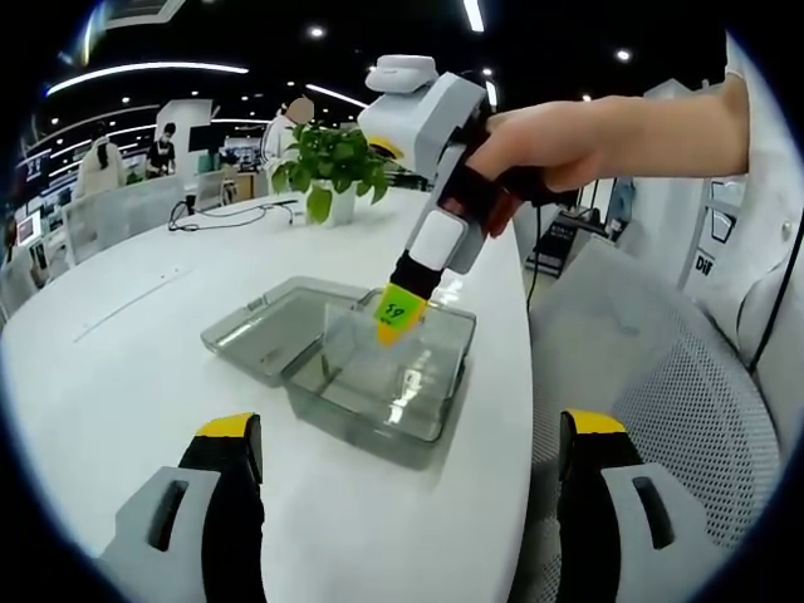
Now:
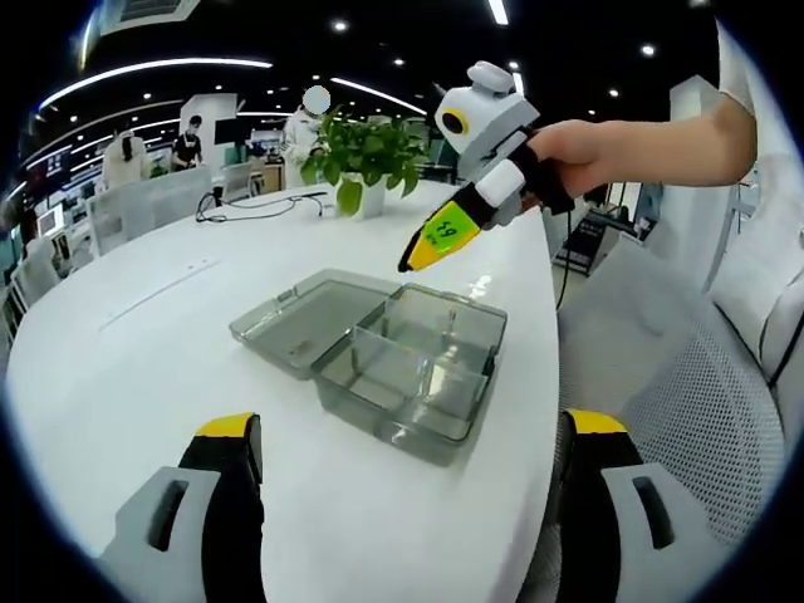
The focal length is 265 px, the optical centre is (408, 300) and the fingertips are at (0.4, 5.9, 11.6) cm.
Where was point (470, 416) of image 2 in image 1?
[442, 418]
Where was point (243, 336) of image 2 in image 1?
[214, 345]
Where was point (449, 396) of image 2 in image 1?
[420, 398]
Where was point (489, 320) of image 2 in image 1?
[458, 323]
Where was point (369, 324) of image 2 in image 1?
[339, 330]
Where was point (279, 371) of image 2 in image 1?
[251, 379]
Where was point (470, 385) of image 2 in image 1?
[441, 387]
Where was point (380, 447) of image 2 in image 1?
[352, 452]
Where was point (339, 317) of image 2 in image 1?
[308, 323]
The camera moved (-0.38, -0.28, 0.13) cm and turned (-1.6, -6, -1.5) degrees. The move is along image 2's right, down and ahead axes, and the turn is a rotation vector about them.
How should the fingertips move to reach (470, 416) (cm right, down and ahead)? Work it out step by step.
Match in image 1: (442, 418)
Lens distortion: small
Corrected for the turn = (442, 418) rotated by (1.6, 6, 1.5) degrees = (467, 413)
Parallax in x = 467 - 470 = -3 px, too small to triangulate
Depth ≈ 17.8 cm
Right of the camera ≈ 4.6 cm
Down from the camera ≈ 8.6 cm
From the fingertips = (right, down, depth) - fingertips = (4.6, 8.6, 17.8) - (0.4, 5.9, 11.6) = (4.2, 2.7, 6.2) cm
Between the fingers? no
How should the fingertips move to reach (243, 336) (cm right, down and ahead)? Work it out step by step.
Match in image 1: (214, 345)
Lens distortion: too large to triangulate
Depth ≈ 21.1 cm
Right of the camera ≈ -15.4 cm
Down from the camera ≈ 3.3 cm
From the fingertips = (right, down, depth) - fingertips = (-15.4, 3.3, 21.1) - (0.4, 5.9, 11.6) = (-15.8, -2.6, 9.5) cm
Between the fingers? no
